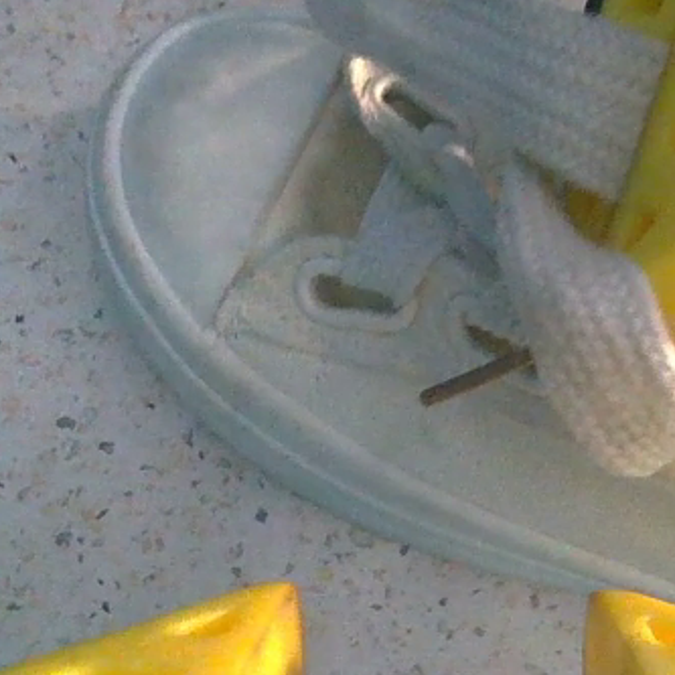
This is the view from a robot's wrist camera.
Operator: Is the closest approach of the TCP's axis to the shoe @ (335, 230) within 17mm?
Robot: No.
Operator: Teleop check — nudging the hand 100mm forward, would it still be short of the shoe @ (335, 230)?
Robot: No.
